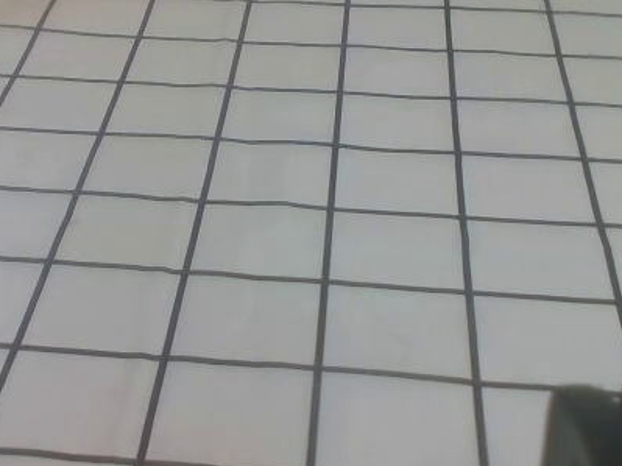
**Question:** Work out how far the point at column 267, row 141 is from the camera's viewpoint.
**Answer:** 0.376 m.

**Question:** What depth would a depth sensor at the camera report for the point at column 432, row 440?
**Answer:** 0.266 m.

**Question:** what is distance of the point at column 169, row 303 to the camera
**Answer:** 0.304 m.

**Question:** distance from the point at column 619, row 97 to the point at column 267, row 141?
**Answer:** 0.148 m.

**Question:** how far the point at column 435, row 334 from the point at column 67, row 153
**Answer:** 0.163 m.

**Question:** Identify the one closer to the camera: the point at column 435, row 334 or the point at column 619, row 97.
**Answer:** The point at column 435, row 334.

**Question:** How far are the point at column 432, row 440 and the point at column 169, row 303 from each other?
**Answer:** 0.096 m.

